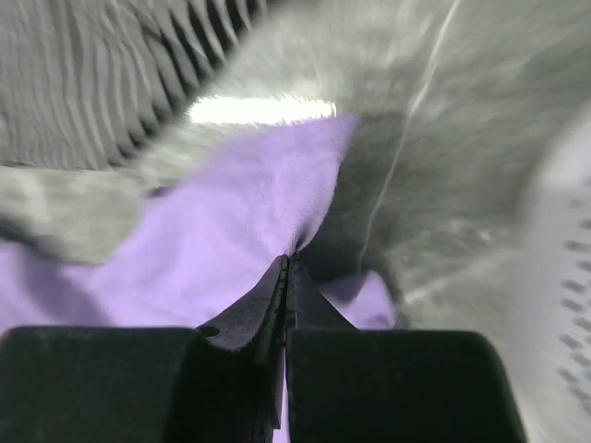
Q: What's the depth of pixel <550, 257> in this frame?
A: It's about 178mm away.
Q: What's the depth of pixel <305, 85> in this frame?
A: It's about 192mm away.
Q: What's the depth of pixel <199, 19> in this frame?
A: It's about 179mm away.
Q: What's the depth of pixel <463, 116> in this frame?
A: It's about 176mm away.
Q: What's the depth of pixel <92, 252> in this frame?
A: It's about 270mm away.
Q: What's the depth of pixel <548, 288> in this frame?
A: It's about 183mm away.
